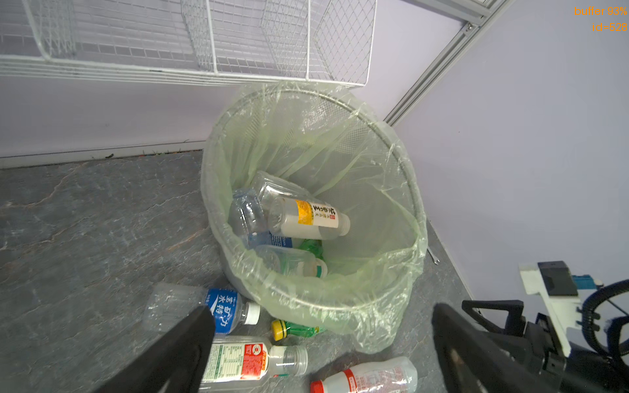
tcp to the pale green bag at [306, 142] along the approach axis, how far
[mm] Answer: Roughly 288 mm.
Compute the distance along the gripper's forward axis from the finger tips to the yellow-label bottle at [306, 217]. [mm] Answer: Roughly 230 mm.
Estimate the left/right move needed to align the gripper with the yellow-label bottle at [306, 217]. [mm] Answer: 16 mm left.
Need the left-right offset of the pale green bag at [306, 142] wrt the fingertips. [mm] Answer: 16 mm left.
